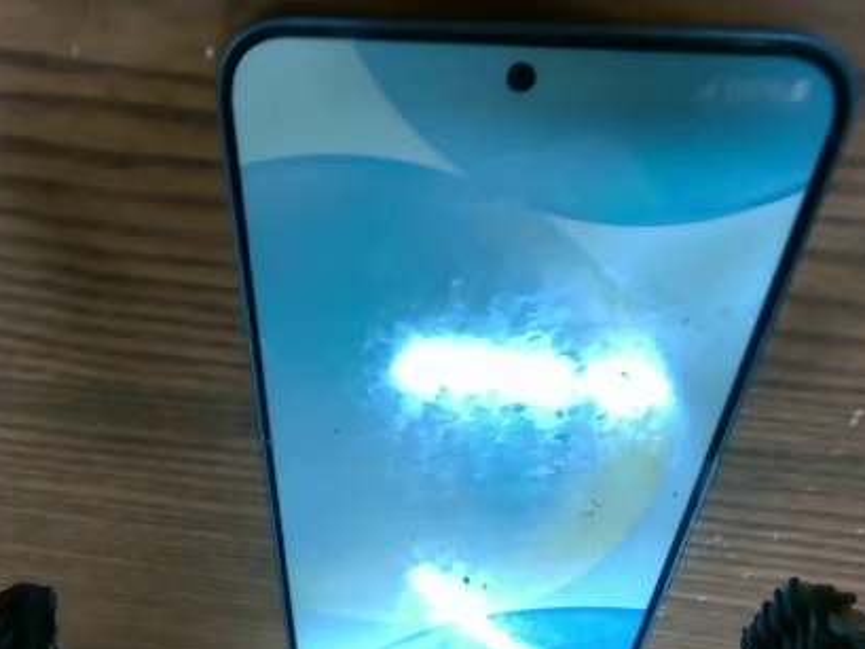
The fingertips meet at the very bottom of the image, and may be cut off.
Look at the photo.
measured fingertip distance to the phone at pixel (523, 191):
0.061 m.
